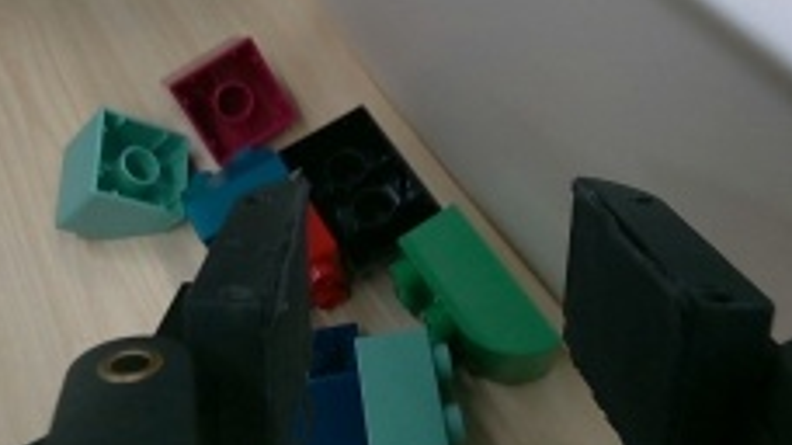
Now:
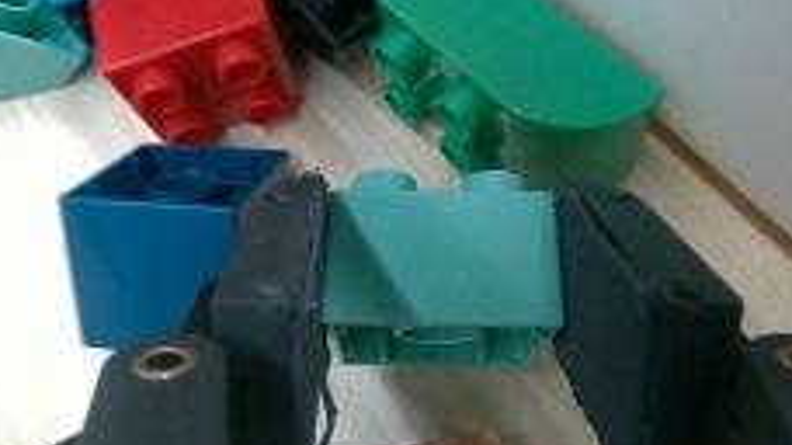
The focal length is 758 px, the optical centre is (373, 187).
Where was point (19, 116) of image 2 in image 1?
[133, 253]
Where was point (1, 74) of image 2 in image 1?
[126, 224]
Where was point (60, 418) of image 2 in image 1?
out of view
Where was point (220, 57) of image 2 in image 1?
hidden
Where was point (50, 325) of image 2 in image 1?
hidden
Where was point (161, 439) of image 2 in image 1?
on the gripper
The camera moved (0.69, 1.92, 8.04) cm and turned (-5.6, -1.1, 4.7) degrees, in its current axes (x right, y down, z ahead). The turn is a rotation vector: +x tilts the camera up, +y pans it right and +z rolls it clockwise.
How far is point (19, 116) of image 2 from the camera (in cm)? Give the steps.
Same point in image 1: (133, 253)
Lens distortion: small
With the camera's turn undone = (133, 253) rotated by (5.6, 1.1, -4.7) degrees = (153, 197)
Parallax in x = 153 - 19 = 134 px
Pixels from centre = 153 - 373 = -220 px
Depth = (focal length × move right - pixels from centre × move ahead) / parallax = (758 × 0.69 - (-220) × 8.04) / 134 = (523.02 - (-1768.8)) / 134 = 2291.82 / 134 = 17.1 cm
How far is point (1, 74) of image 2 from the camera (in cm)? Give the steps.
Same point in image 1: (126, 224)
Lens distortion: small
With the camera's turn undone = (126, 224) rotated by (5.6, 1.1, -4.7) degrees = (143, 169)
Parallax in x = 143 - 1 = 142 px
Pixels from centre = 143 - 373 = -230 px
Depth = (focal length × move right - pixels from centre × move ahead) / parallax = (758 × 0.69 - (-230) × 8.04) / 142 = (523.02 - (-1849.2)) / 142 = 2372.22 / 142 = 16.7 cm
